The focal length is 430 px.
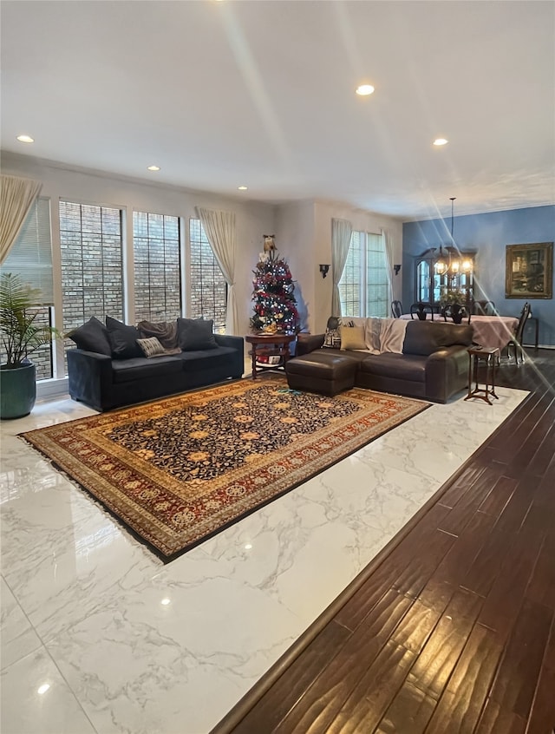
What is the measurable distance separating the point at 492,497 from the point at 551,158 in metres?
4.52

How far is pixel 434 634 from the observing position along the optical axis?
1.77 meters

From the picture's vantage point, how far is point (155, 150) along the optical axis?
476 cm

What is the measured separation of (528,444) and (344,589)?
102 inches

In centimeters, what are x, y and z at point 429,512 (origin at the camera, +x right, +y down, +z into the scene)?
(94, 90, 269)

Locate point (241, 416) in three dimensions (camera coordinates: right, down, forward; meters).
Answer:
(-0.37, 0.52, 4.52)

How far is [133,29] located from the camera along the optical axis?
2.54 meters

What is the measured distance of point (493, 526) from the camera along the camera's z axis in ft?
8.39

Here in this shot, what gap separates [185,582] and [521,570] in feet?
5.47

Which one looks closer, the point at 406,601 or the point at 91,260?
the point at 406,601

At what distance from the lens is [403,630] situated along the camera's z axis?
5.89 ft

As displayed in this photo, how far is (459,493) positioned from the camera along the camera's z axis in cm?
293

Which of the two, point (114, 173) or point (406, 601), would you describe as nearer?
point (406, 601)

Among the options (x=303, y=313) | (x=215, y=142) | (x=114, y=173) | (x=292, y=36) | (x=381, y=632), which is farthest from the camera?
(x=303, y=313)

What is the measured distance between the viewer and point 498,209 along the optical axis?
346 inches

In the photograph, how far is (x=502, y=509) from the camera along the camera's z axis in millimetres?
2738

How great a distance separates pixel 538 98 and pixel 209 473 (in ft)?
13.1

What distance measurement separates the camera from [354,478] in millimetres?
3137

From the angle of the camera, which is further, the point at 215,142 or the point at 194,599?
the point at 215,142

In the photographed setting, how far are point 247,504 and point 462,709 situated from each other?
1.57 m

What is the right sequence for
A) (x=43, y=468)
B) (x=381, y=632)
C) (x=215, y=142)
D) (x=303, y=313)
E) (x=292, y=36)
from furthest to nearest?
(x=303, y=313) > (x=215, y=142) > (x=43, y=468) > (x=292, y=36) > (x=381, y=632)

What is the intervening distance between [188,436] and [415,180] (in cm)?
491

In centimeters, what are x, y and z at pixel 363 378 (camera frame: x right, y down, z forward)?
(112, 15, 564)
